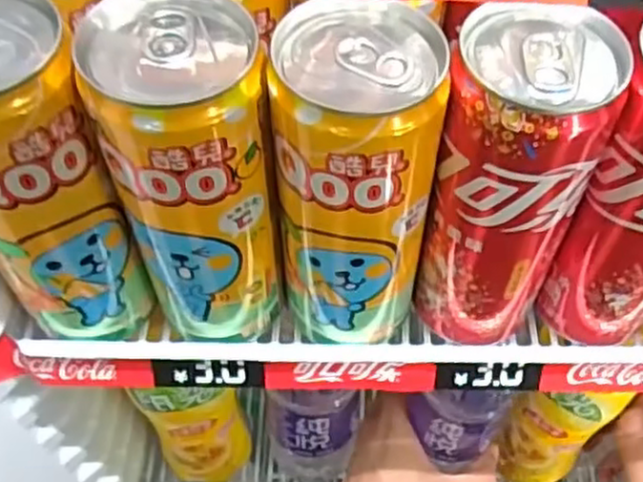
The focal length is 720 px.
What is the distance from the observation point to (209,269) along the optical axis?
27.2 centimetres

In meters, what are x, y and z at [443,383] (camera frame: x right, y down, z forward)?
(0.056, 0.066, 0.325)

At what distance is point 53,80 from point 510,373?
0.725 ft

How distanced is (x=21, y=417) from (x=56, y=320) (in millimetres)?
88

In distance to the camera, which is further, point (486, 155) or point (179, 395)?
point (179, 395)

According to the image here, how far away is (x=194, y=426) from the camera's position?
0.45 metres

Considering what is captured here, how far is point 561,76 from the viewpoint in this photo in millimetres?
217

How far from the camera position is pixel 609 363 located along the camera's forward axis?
1.047 feet

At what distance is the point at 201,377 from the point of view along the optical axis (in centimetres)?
32.7

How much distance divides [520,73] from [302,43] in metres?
0.07

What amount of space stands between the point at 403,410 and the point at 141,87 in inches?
12.42

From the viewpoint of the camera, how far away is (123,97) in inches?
8.44

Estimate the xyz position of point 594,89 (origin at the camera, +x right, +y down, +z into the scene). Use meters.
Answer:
(0.082, -0.045, 0.214)

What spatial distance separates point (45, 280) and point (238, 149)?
9.9 centimetres

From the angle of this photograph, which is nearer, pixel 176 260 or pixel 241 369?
pixel 176 260

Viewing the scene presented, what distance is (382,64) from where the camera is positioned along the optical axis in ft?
0.73

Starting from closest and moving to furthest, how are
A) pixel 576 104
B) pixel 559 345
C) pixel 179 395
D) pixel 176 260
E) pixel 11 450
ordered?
pixel 576 104 < pixel 176 260 < pixel 559 345 < pixel 11 450 < pixel 179 395

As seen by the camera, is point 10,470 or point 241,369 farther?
point 10,470

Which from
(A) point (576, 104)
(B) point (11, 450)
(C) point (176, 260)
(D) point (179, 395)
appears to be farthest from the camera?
(D) point (179, 395)

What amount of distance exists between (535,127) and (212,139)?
96 mm

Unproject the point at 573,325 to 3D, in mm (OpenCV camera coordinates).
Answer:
(116, 39, 322)

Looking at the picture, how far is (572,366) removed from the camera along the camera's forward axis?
12.71 inches

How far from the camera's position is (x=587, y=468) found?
1.757ft
